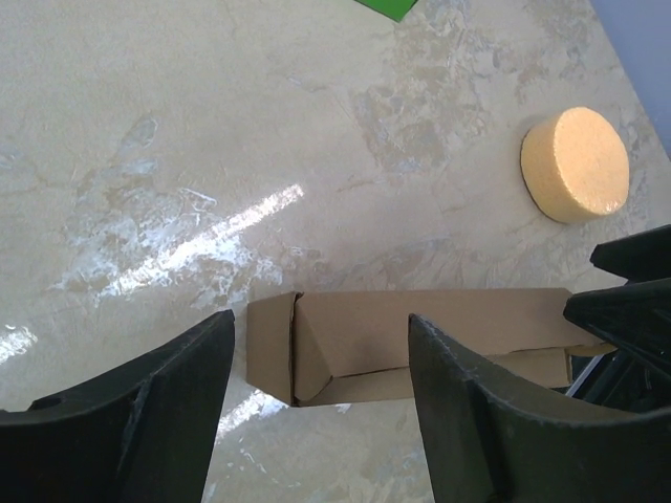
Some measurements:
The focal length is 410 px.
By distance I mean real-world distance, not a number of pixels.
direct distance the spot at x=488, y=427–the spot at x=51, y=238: 24.6 cm
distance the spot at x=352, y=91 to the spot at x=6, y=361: 28.4 cm
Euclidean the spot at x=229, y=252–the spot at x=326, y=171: 9.5 cm
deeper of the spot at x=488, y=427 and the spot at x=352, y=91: the spot at x=352, y=91
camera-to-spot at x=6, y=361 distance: 20.9 cm
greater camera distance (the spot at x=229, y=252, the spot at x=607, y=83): the spot at x=607, y=83
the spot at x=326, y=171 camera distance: 30.4 cm
